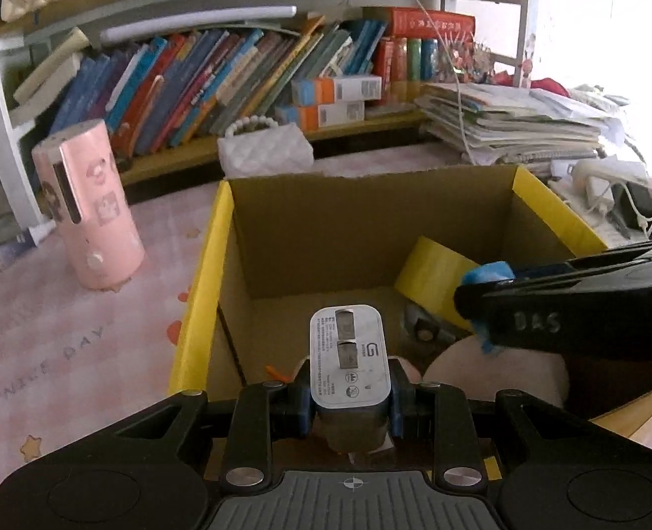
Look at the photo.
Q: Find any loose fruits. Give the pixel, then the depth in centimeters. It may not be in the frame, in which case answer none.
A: none
